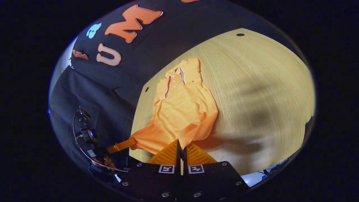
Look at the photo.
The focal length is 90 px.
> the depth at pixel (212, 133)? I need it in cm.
I'd say 21.3 cm.
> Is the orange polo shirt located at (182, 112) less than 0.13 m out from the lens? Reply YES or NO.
NO
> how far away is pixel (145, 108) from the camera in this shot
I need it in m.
The camera is 0.571 m from pixel (145, 108).
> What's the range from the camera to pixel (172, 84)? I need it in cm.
45.3 cm from the camera.
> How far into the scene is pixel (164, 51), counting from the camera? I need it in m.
Roughly 0.564 m.
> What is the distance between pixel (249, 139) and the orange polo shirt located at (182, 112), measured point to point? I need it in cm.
22.9 cm or so.
